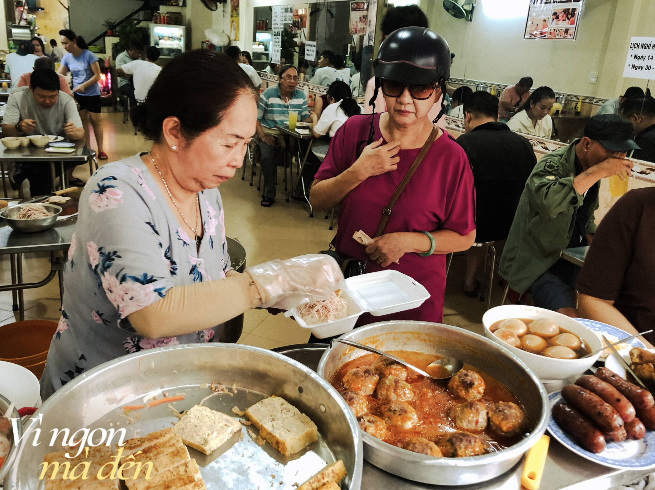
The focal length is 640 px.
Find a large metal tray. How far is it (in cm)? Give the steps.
Position in the image: (194, 383)
Opposite edges: (44, 403), (356, 422)
Size in the image = √((356 − 44)² + (422 − 403)²) = 313 px
Actual size ≈ 51.9 cm
Distance = focal length × actual size ÷ size in the image = 640 × 51.9 ÷ 313 = 106.1 cm
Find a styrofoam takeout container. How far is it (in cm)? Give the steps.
Position in the image: (370, 299)
Opposite edges: (301, 326), (419, 282)
Size in the image = √((419 − 301)² + (326 − 282)²) = 126 px
Actual size ≈ 27.7 cm
Distance = focal length × actual size ÷ size in the image = 640 × 27.7 ÷ 126 = 140.7 cm
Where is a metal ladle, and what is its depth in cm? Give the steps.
Position in the image: (441, 362)
Opposite edges: (329, 341), (459, 370)
Size in the image = √((459 − 329)² + (370 − 341)²) = 133 px
Actual size ≈ 26.3 cm
Distance = focal length × actual size ÷ size in the image = 640 × 26.3 ÷ 133 = 126.6 cm
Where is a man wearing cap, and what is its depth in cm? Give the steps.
Position in the image: (562, 212)
Opposite edges: (521, 292), (610, 114)
Size in the image = √((610 − 521)² + (292 − 114)²) = 199 px
Actual size ≈ 75.0 cm
Distance = focal length × actual size ÷ size in the image = 640 × 75.0 ÷ 199 = 241.2 cm
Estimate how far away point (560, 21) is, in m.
3.247
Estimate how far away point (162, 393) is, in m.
1.120
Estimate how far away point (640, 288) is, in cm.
162.9
